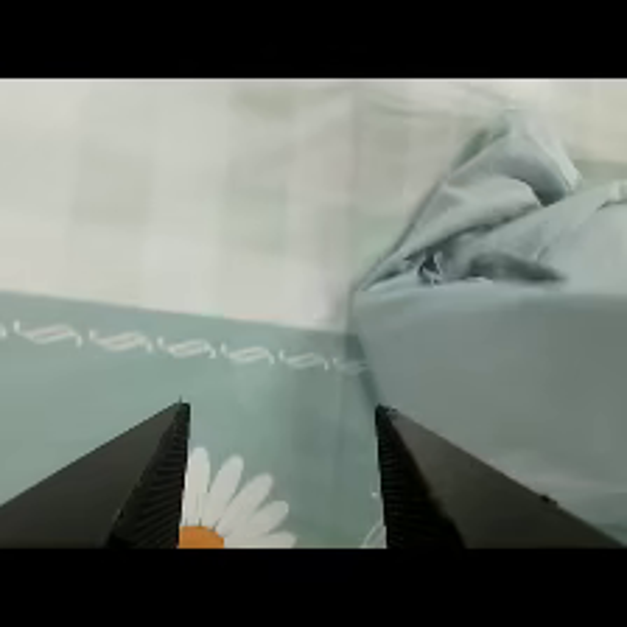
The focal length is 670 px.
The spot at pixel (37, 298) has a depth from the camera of thirteen inches.
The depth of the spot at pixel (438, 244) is seventeen inches.
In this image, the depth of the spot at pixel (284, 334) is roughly fifteen inches.
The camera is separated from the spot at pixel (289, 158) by fifteen inches.
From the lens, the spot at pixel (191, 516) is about fourteen inches away.
